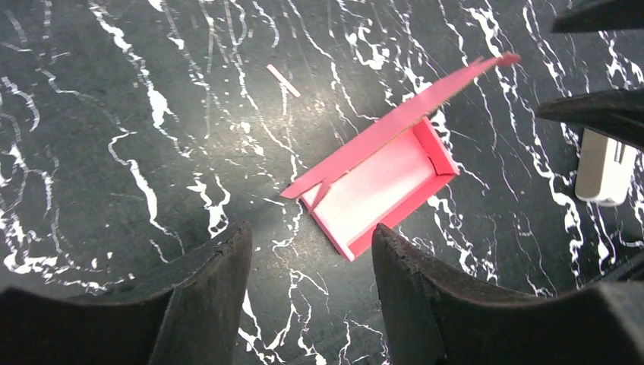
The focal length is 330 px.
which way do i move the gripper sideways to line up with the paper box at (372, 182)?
right
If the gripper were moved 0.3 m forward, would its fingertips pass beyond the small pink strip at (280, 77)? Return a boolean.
true
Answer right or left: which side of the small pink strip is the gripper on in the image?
right
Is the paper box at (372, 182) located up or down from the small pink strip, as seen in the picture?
down
